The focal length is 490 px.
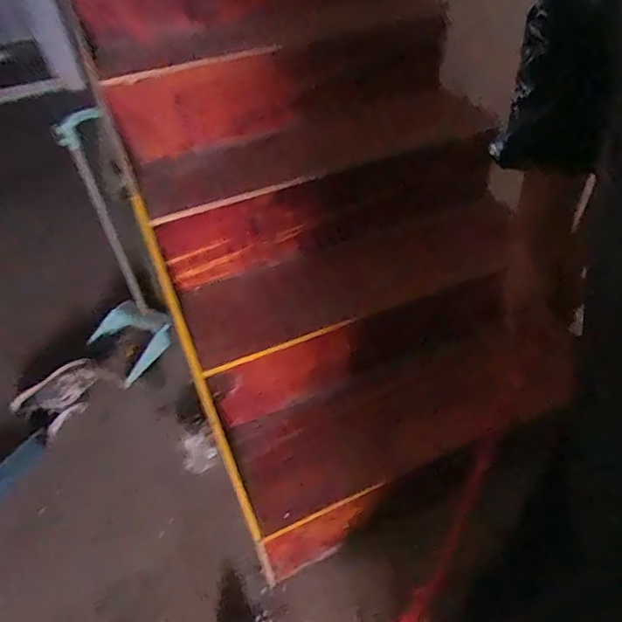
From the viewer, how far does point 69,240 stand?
1445 millimetres

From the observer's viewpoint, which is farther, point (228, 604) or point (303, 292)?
point (303, 292)

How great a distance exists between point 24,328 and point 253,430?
0.911m

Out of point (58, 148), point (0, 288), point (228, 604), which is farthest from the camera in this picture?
point (0, 288)

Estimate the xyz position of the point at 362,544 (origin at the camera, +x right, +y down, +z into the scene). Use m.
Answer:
(0.115, 0.518, 1.089)

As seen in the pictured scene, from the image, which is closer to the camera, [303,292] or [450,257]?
[450,257]

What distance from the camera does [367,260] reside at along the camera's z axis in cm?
129.0

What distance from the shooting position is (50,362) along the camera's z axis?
166.9 cm

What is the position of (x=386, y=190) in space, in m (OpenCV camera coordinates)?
(0.185, -0.294, 1.202)

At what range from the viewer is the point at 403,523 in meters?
1.099

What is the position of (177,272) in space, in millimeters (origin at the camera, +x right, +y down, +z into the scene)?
(-301, -88, 1109)

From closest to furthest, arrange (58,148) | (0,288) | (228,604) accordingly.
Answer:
(228,604) < (58,148) < (0,288)

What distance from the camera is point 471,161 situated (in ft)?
4.128

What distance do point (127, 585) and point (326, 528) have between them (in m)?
0.506

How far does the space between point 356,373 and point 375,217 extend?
40.0 cm

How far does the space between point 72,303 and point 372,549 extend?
1.172 metres

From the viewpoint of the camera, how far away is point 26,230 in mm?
1351

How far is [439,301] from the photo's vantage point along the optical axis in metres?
1.099

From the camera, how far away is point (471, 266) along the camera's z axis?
109.1 cm

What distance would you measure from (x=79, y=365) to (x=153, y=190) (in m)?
0.778

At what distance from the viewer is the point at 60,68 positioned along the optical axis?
938 mm

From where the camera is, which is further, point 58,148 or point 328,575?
point 58,148

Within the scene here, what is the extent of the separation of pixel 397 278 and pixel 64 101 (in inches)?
33.37
